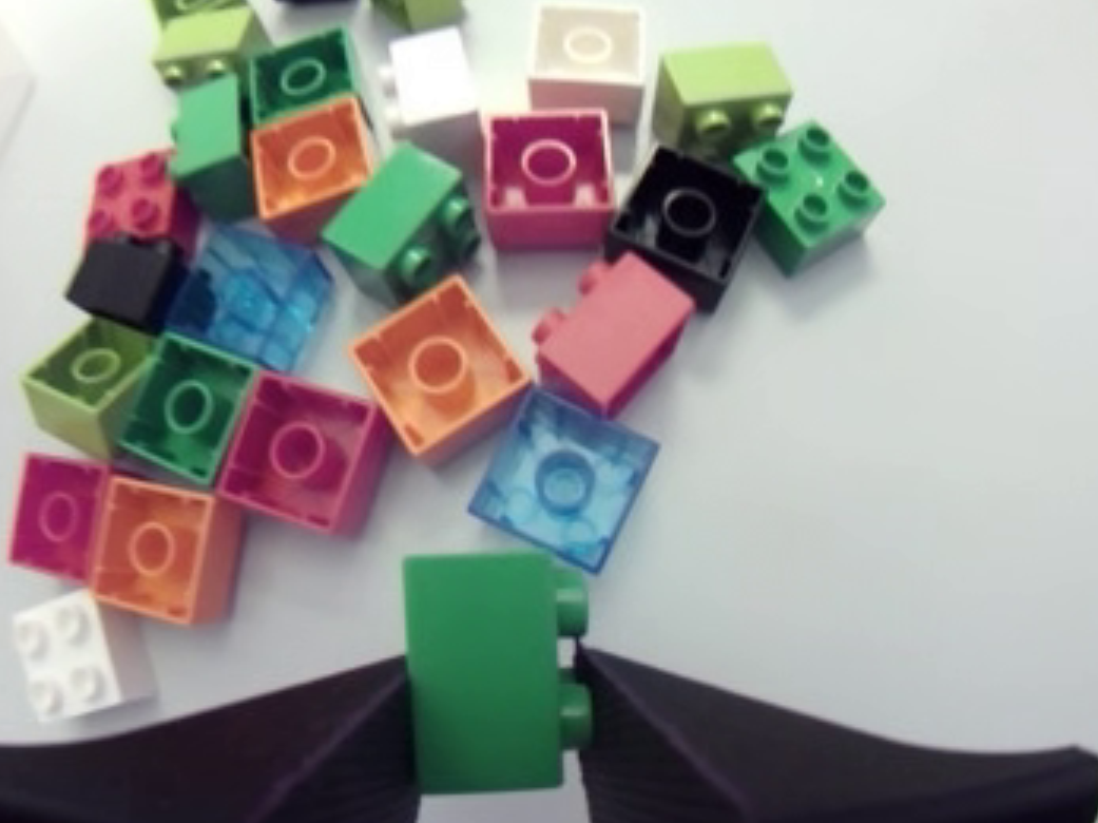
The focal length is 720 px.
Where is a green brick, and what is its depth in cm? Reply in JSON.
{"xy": [492, 603], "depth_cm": 9.1}
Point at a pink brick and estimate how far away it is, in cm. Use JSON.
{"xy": [605, 340], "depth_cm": 14.9}
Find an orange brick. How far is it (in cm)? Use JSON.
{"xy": [169, 533], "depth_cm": 15.9}
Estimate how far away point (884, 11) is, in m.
0.193
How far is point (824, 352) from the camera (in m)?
0.175
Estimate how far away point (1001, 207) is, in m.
0.178
